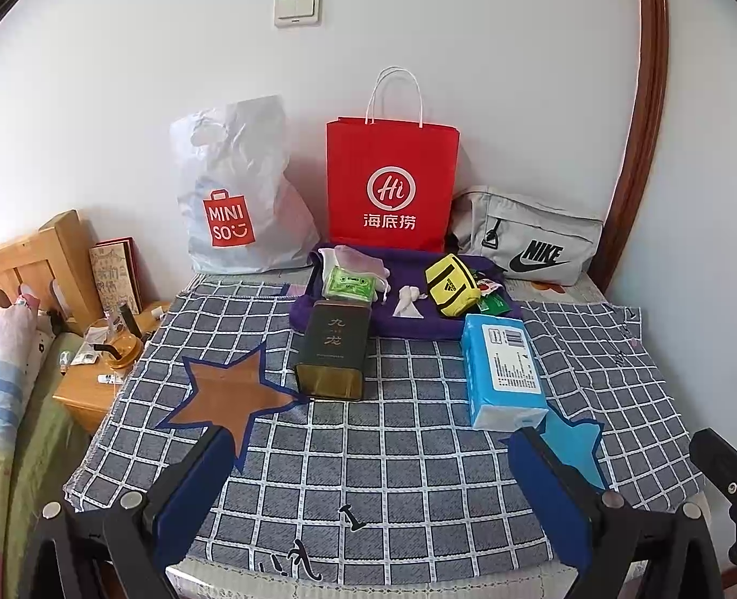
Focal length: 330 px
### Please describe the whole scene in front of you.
A surface covered with a grey checked cloth stands against a white wall, with a white plastic bag, a red paper bag and a grey Nike bag along the back. In front of them, a purple cloth holds several small items, and a dark box and a blue-and-white pack sit nearby on the checked cloth. To the left are a small wooden table with odds and ends on it and part of a bed.

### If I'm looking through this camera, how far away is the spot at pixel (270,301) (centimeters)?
Roughly 54.5 cm.

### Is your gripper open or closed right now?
Wide open.

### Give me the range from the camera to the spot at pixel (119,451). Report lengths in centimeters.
The depth is 29.0 cm.

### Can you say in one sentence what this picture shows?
It shows a grey checked cloth holding bags, packs and a dark box against a white wall, with two dark gripper arms reaching in from the bottom of the view.

